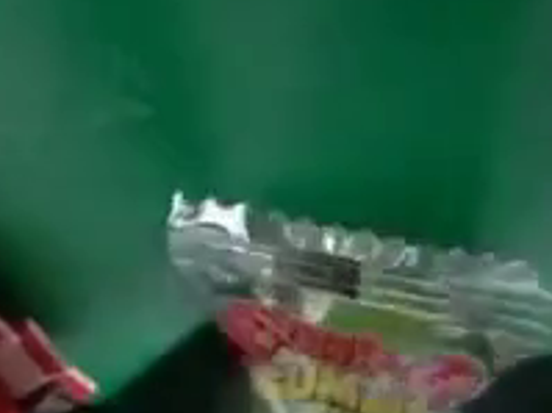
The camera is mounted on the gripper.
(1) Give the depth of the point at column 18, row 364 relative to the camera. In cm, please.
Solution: approximately 10.6 centimetres
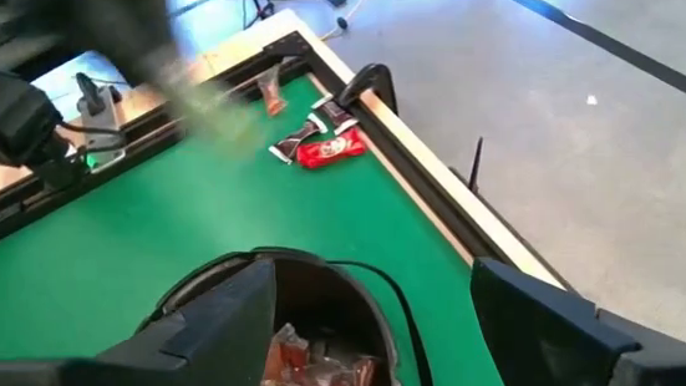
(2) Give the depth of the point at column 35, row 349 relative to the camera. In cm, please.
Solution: approximately 42.2 centimetres
